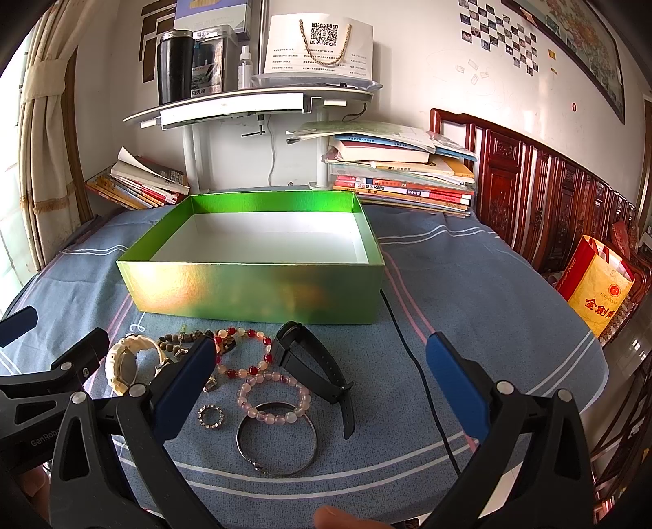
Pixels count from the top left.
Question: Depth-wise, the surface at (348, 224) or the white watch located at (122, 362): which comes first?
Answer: the white watch located at (122, 362)

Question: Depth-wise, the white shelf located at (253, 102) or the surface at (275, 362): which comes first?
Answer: the surface at (275, 362)

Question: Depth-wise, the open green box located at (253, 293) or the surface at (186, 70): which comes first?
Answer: the open green box located at (253, 293)

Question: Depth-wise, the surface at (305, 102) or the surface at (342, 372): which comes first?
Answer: the surface at (342, 372)

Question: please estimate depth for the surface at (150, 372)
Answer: 0.181m

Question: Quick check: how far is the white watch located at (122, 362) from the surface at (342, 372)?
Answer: 0.196m

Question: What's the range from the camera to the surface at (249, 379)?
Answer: 0.186m

